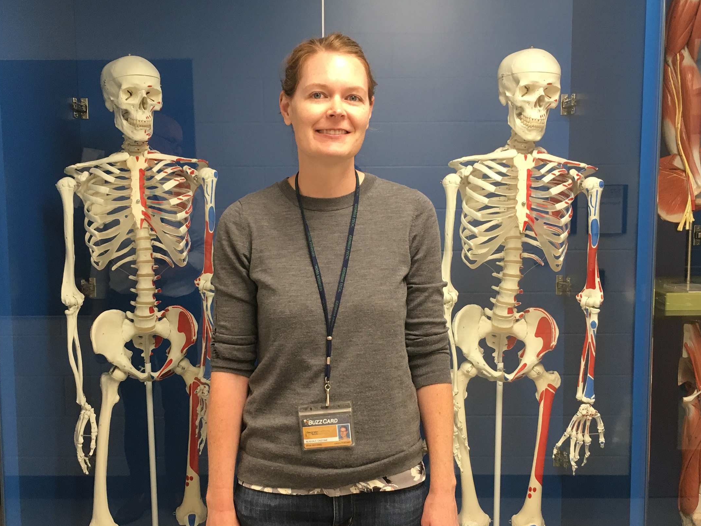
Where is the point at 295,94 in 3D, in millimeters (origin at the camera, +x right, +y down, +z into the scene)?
(-108, -325, 1481)

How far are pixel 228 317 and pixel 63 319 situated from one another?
109 centimetres

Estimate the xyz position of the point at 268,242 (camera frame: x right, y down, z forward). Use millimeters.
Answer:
(-160, -39, 1479)

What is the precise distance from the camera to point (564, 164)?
2267mm

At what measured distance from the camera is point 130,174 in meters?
2.22

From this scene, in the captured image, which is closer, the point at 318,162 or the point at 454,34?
the point at 318,162

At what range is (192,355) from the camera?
2.37 meters

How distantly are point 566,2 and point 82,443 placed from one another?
6.57 feet

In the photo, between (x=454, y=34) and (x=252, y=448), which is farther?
(x=454, y=34)

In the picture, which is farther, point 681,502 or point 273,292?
point 681,502

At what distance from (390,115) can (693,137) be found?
881 mm

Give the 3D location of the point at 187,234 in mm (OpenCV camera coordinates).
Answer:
(-498, -86, 2313)

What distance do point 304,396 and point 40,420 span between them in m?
1.26

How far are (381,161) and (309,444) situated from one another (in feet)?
3.99

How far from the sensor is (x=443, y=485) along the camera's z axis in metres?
1.50

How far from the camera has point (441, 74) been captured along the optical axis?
2.39 metres

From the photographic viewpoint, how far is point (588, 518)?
8.02 feet

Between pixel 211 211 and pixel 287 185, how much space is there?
0.75 metres

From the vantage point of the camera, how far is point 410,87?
2.40m

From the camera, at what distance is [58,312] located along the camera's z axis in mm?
2349

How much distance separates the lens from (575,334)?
241 cm
